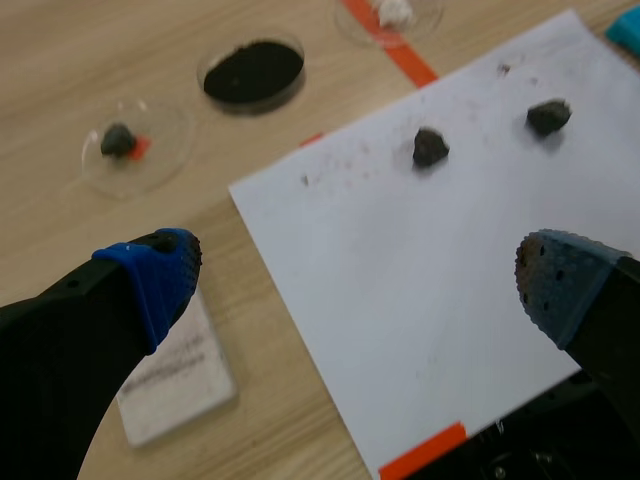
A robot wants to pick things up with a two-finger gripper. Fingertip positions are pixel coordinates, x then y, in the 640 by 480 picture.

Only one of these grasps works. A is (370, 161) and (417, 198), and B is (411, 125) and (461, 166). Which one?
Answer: B

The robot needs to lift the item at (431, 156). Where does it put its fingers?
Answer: [[404, 135], [449, 171]]

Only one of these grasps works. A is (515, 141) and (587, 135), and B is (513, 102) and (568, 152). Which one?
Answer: B

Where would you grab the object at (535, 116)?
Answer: [[512, 109], [578, 135]]

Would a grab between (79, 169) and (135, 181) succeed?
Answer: No

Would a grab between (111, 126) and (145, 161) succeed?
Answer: Yes

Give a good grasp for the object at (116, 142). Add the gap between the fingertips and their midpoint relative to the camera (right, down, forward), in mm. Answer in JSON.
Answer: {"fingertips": [[86, 149], [160, 146]], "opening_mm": 62, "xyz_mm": [-156, -77, 303]}

